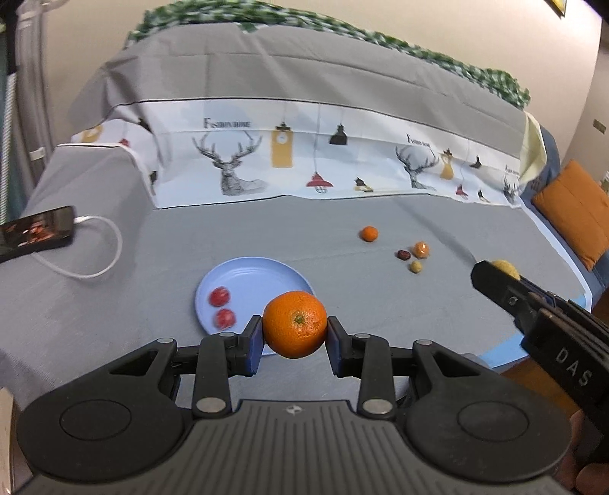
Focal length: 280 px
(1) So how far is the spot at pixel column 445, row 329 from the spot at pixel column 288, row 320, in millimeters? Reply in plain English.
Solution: ~491 mm
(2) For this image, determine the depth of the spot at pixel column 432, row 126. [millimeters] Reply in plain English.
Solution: It's 822 mm away.
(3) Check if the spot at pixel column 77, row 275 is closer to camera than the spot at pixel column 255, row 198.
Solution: Yes
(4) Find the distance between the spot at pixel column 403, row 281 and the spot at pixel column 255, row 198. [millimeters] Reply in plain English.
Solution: Approximately 404 mm.
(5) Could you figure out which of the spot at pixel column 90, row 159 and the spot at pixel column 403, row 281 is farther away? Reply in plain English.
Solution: The more distant is the spot at pixel column 403, row 281.
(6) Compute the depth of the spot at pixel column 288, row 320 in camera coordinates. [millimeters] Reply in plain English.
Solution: About 126 mm.
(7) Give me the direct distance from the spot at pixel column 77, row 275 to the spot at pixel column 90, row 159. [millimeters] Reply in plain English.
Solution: That's roughly 284 mm.
